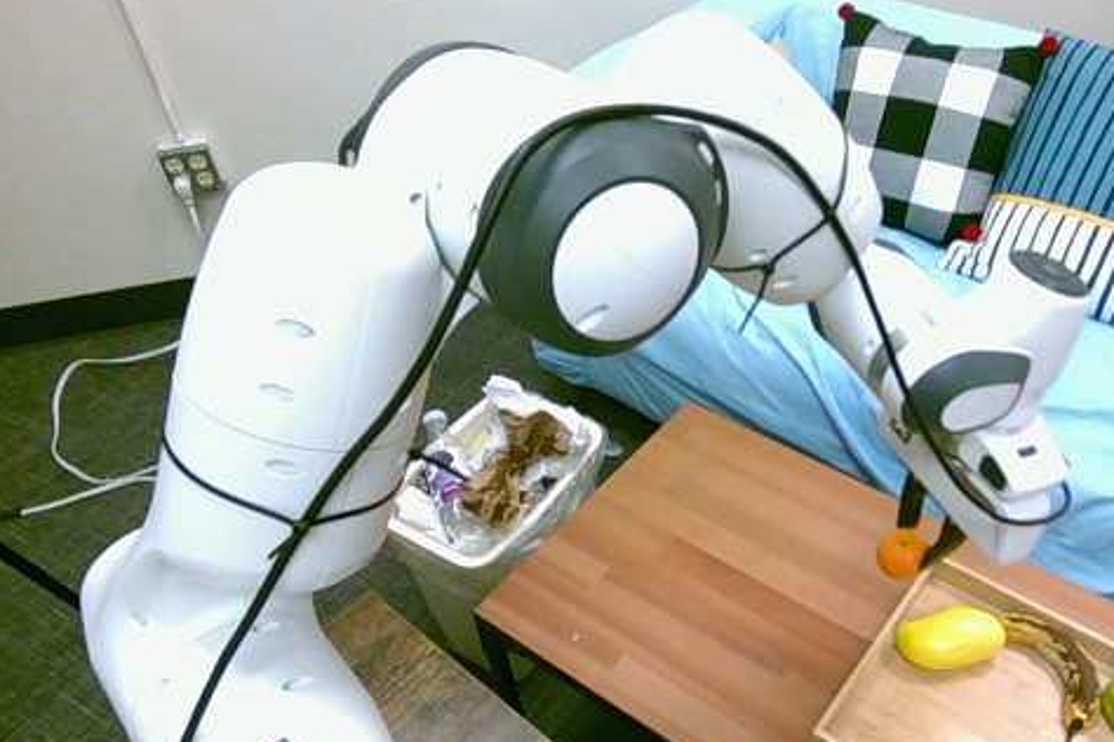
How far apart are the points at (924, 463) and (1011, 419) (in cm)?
12.9
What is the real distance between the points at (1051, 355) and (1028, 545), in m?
0.188
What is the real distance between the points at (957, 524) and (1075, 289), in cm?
26.4
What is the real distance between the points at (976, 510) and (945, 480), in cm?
4.5
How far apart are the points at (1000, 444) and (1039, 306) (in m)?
0.135
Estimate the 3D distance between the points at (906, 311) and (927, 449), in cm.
20.8
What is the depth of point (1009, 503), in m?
0.815
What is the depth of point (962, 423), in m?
0.741
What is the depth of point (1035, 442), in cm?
81.9
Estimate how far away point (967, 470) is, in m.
0.869
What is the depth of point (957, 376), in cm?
70.9
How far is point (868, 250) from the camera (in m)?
0.545
